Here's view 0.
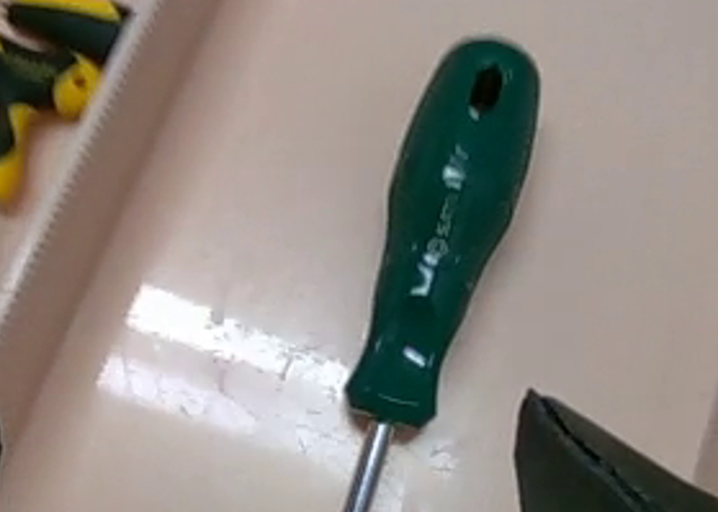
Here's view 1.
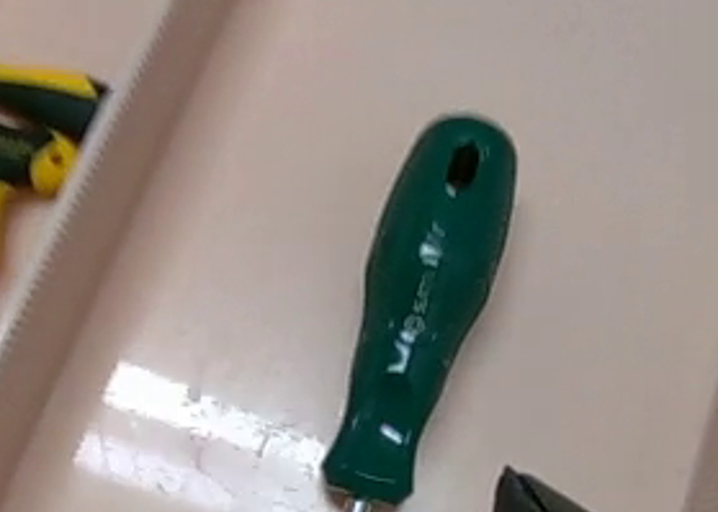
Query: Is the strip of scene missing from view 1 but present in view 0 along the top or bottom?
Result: bottom
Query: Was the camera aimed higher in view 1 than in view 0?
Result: yes
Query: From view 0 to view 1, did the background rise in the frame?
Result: no
